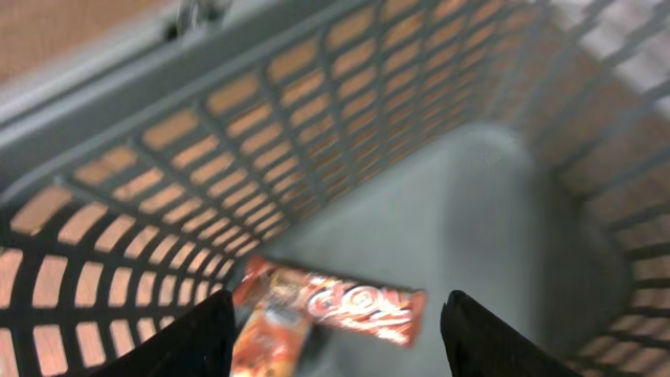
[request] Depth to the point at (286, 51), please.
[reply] about 17.3 centimeters
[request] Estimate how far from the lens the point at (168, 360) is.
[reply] about 6.0 centimeters
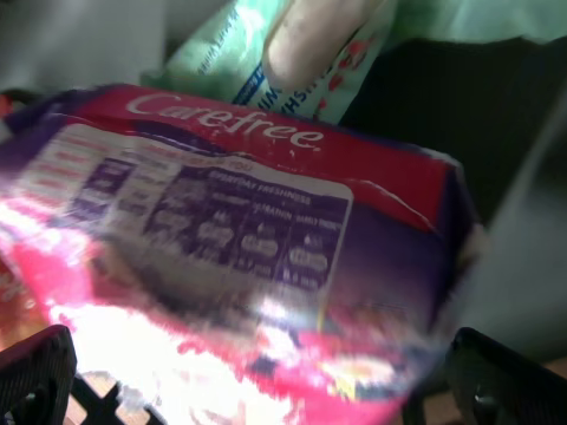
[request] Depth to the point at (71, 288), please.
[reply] about 8.6 centimeters
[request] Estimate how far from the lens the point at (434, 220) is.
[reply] about 8.0 centimeters
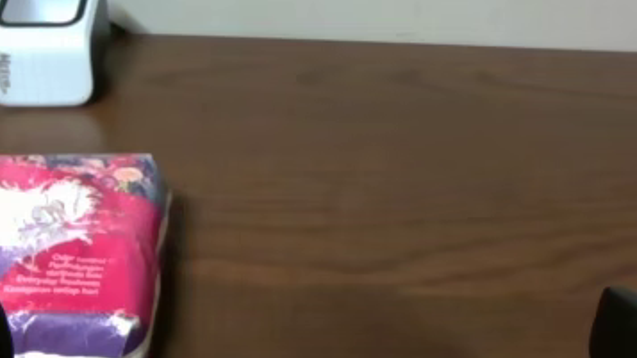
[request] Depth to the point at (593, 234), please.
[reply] about 37.3 centimeters
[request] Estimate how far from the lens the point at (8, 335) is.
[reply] about 9.3 centimeters
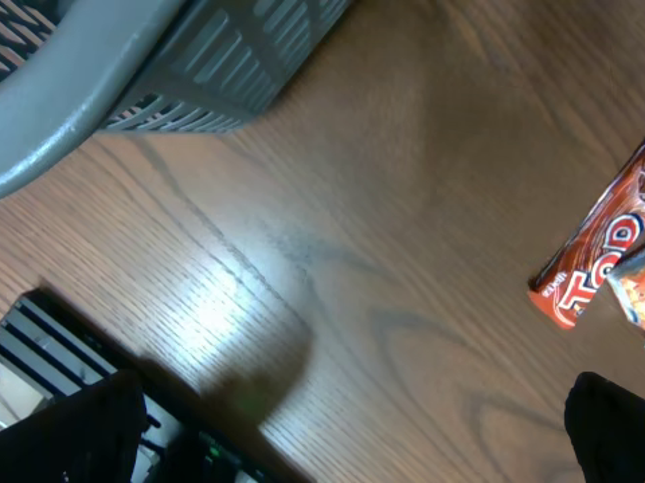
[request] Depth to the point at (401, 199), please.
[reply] about 35.9 centimeters
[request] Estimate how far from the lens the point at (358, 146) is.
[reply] about 35.7 centimeters
